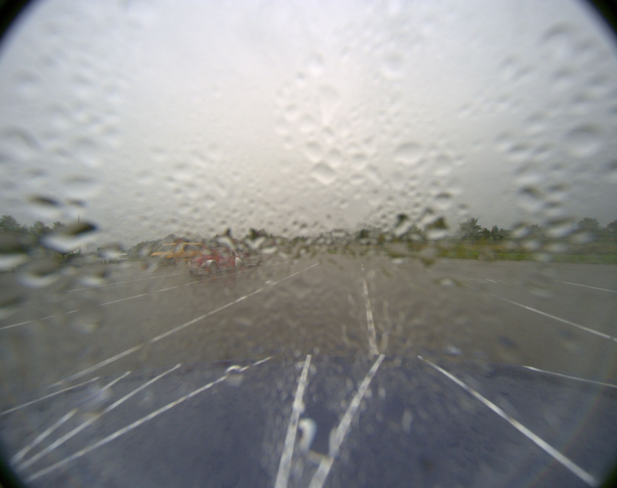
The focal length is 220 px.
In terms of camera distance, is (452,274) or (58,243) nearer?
(452,274)

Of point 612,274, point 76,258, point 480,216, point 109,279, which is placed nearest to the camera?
point 612,274

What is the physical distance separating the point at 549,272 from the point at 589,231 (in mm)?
95838

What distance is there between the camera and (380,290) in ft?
25.5

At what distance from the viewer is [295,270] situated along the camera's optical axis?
46.4ft

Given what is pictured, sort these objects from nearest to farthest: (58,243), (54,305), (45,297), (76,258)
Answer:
(54,305)
(45,297)
(58,243)
(76,258)

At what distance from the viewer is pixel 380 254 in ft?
78.5

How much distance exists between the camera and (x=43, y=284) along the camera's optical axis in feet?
34.9

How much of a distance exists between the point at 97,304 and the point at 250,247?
2857 inches

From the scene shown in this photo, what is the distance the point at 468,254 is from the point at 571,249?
5571 millimetres

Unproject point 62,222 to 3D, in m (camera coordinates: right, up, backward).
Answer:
(-34.84, 3.40, -30.50)

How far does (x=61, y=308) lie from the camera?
618 cm

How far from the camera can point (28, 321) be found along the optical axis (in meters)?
5.15

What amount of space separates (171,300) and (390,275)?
31.9 feet

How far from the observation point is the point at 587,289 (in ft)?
23.7

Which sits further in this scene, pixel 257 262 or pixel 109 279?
pixel 257 262

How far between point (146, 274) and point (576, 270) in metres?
23.6

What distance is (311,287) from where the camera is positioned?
27.2 ft

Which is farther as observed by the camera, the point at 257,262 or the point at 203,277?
the point at 257,262

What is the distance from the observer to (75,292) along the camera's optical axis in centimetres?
865

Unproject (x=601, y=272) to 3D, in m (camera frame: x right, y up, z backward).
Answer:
(13.10, -1.18, -9.72)

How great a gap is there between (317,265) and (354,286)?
28.9 feet

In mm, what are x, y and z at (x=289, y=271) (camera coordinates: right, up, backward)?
(-1288, -1568, -13762)
